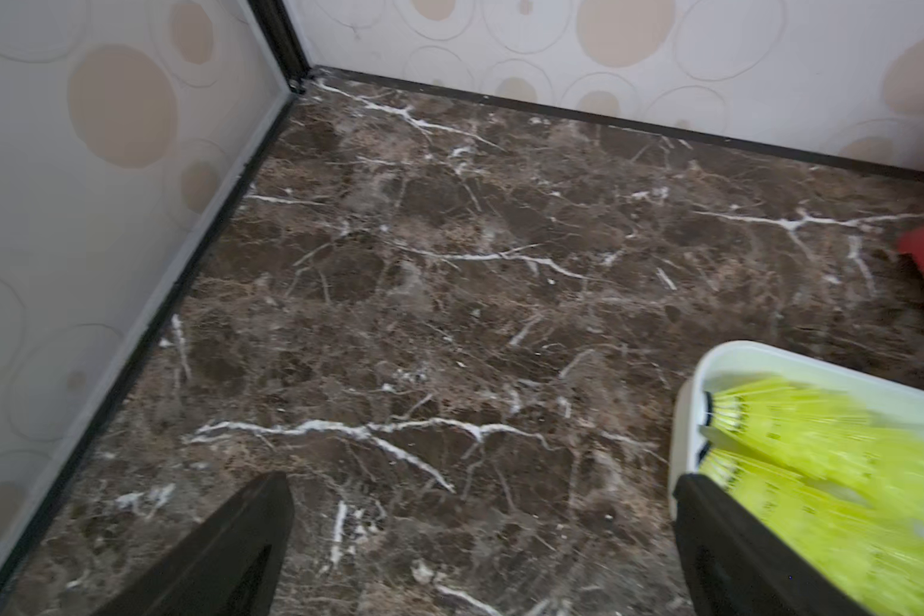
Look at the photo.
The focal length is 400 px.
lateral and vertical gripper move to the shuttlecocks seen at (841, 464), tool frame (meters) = right 0.266 / down 0.167
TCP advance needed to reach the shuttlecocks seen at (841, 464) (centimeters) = 13.7
